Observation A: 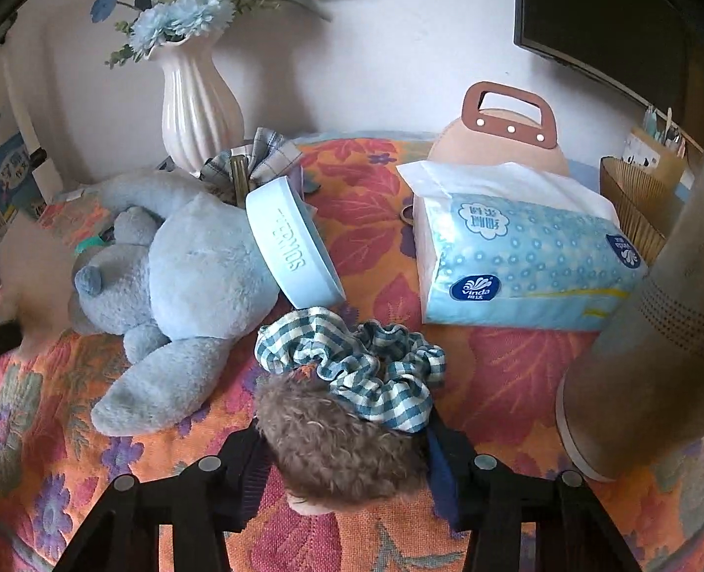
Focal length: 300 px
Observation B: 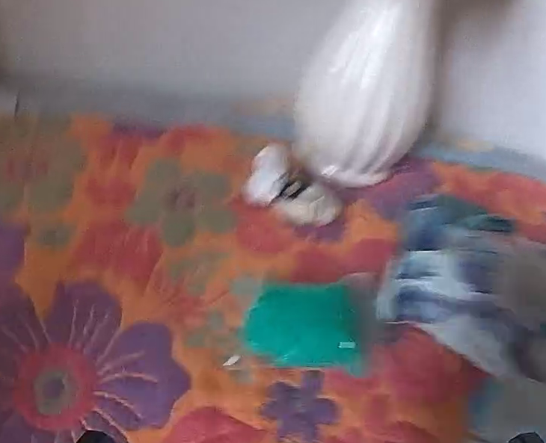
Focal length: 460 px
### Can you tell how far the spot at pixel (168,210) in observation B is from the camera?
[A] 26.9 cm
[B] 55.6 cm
A

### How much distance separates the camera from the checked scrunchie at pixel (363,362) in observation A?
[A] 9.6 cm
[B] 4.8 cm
A

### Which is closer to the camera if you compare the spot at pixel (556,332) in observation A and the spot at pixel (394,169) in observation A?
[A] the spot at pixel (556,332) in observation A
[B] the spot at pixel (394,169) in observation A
A

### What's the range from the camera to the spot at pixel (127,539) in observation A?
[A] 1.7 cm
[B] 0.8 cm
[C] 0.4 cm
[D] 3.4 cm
D

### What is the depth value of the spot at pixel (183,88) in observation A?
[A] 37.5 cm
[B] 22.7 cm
B

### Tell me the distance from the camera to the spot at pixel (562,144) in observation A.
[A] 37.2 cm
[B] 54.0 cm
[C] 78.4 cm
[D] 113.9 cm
A

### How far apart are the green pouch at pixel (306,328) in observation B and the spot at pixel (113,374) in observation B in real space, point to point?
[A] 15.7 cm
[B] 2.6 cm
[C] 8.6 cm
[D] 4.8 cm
C

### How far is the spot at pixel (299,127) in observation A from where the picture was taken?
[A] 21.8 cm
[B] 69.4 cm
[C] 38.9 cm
C

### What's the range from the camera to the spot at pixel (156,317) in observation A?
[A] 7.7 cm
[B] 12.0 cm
B

